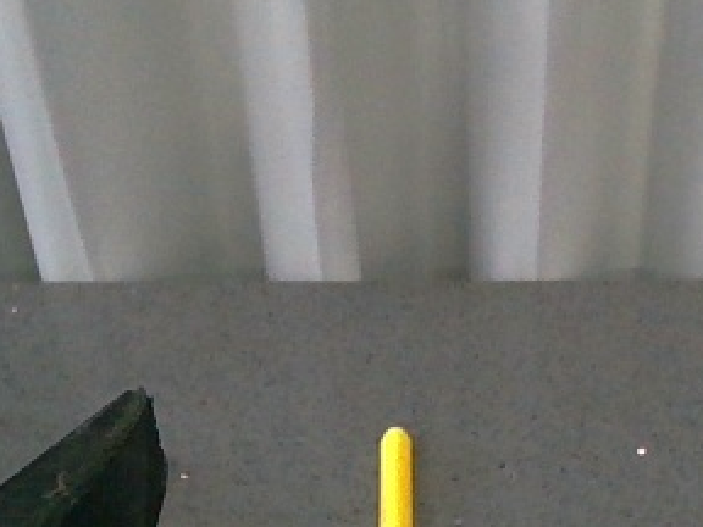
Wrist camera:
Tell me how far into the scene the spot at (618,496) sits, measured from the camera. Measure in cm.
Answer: 46.6 cm, roughly.
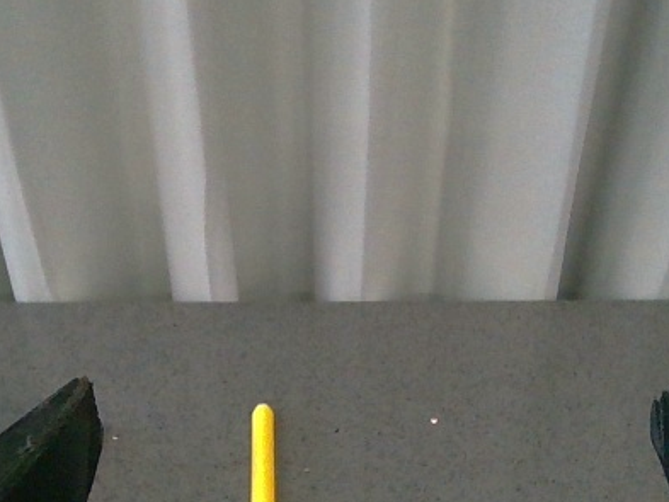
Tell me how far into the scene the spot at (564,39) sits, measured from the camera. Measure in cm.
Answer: 52.1 cm, roughly.
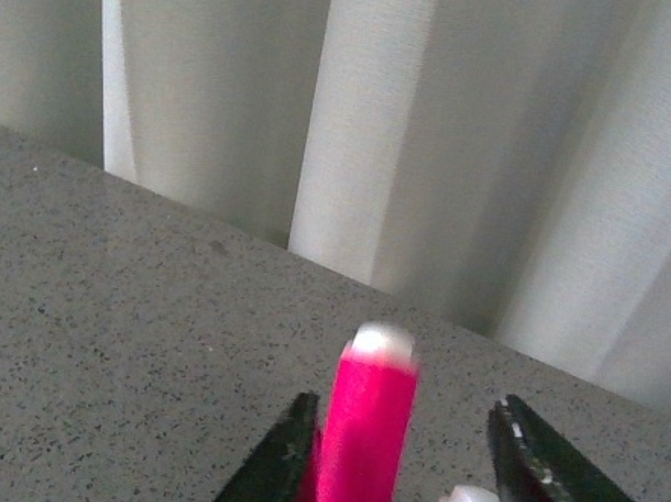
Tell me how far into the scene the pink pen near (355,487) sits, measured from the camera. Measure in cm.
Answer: 10.1 cm, roughly.
